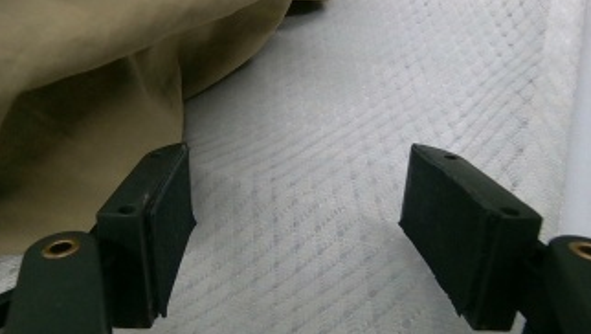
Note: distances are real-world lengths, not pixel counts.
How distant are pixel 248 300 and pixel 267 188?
39 millimetres

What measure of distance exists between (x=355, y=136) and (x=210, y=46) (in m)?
0.073

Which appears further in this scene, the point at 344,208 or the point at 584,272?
the point at 344,208

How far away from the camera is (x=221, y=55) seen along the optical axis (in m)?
0.170

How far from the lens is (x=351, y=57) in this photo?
17.7cm

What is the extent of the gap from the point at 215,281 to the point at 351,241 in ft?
0.145

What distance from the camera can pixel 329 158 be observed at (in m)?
0.148

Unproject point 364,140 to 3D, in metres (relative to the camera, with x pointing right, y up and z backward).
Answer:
(0.025, 0.010, -0.152)

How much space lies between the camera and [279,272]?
4.89 inches

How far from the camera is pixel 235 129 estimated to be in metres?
0.158

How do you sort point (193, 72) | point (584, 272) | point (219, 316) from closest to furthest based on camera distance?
point (584, 272) → point (219, 316) → point (193, 72)

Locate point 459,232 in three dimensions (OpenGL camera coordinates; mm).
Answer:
(33, -13, -83)

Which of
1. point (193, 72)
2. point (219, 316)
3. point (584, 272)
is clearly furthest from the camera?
point (193, 72)

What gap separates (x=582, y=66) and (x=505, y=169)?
0.066 m

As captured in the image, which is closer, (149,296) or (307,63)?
(149,296)

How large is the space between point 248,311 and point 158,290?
51 mm

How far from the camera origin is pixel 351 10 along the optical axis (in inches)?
7.69

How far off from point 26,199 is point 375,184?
0.124 metres

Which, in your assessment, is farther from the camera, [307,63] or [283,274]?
[307,63]

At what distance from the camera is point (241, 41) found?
6.69 inches

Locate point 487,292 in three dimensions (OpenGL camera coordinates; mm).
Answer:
(35, -23, -77)

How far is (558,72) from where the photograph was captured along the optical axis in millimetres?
163

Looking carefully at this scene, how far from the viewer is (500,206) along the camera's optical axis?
76 mm
